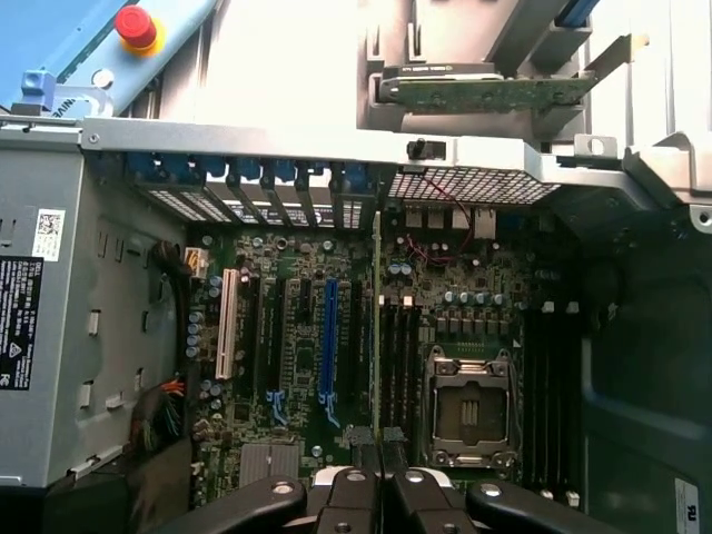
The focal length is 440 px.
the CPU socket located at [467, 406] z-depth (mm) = 352
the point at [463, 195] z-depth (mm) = 322
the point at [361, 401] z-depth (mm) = 353
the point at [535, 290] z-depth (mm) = 366
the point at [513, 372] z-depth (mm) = 357
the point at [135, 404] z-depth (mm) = 287
